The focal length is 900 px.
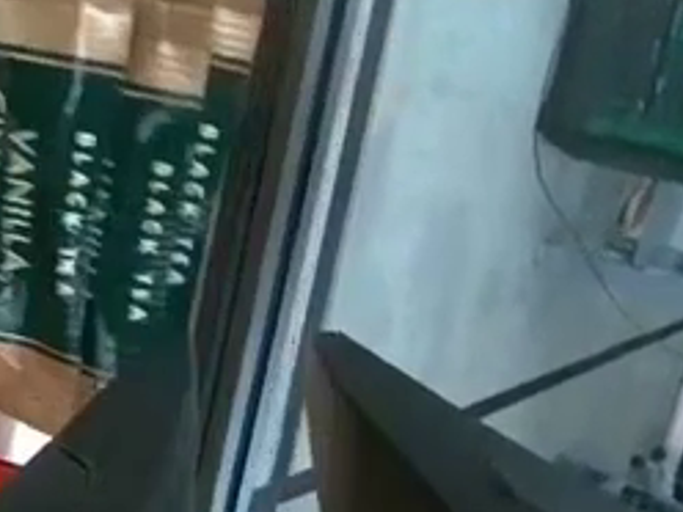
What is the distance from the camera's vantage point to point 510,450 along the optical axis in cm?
7.8

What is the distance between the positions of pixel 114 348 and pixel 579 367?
3.150 meters

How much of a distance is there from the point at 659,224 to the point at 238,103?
293.4 cm

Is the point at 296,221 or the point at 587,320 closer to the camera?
the point at 296,221

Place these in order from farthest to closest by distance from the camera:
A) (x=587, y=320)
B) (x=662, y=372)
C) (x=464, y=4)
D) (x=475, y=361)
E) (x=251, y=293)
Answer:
(x=662, y=372) → (x=587, y=320) → (x=475, y=361) → (x=464, y=4) → (x=251, y=293)

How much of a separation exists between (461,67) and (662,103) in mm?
621

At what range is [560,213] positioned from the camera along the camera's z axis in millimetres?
2665

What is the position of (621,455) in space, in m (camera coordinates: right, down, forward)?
(1.049, 0.766, 3.780)

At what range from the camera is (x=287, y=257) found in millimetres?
263

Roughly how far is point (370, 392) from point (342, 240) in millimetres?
1759

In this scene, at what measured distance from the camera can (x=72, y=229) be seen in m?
0.118

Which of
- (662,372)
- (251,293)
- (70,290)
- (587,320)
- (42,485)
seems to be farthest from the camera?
(662,372)

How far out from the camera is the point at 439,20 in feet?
6.239

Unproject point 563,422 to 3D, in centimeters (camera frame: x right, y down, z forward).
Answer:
(69.4, 53.5, 312.9)

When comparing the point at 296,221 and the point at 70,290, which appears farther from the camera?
the point at 296,221

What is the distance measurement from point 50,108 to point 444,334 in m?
2.235

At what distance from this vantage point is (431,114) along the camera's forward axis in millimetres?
1974

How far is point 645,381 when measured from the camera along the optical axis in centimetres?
374.9

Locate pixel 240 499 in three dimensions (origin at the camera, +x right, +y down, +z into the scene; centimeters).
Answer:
(-3.2, 7.6, 28.4)

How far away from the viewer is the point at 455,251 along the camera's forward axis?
7.346 ft

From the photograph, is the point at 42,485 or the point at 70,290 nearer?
the point at 42,485

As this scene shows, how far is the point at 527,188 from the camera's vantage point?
2.463m

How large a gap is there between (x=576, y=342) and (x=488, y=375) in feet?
1.921
